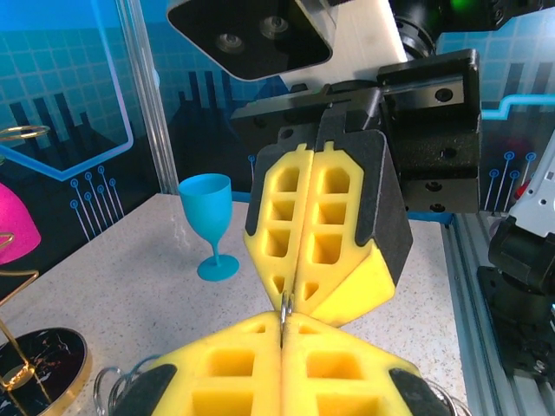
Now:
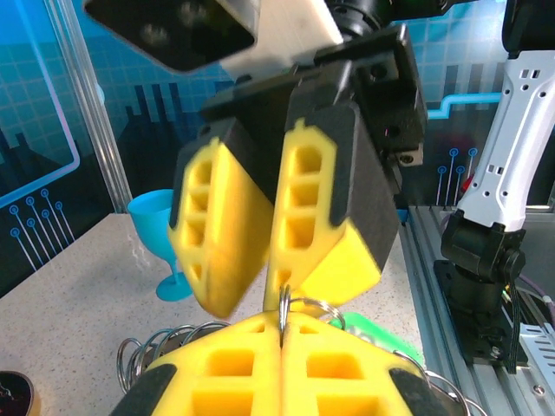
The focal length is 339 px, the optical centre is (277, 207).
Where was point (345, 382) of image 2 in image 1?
on the gripper
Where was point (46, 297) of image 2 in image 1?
[98, 266]
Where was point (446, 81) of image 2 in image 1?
[508, 79]
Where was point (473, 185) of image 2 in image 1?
[528, 191]
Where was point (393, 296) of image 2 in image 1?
[431, 298]
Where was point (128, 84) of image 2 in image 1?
[183, 70]
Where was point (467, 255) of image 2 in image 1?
[517, 263]
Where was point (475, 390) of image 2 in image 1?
[514, 402]
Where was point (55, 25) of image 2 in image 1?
[120, 11]
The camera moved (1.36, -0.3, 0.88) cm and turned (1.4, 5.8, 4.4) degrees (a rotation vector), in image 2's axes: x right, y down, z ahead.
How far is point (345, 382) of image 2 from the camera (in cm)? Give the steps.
In image 1: it moves with the camera, so can't triangulate
Depth ≈ 5.9 cm
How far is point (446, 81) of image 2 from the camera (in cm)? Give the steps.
In image 1: (508, 79)
Lens distortion: small
Corrected for the turn = (508, 79) rotated by (-1.4, -5.8, -4.4) degrees = (450, 81)
Disparity in x = 450 - 446 = 4 px, too small to triangulate
Depth ≈ 63.9 cm
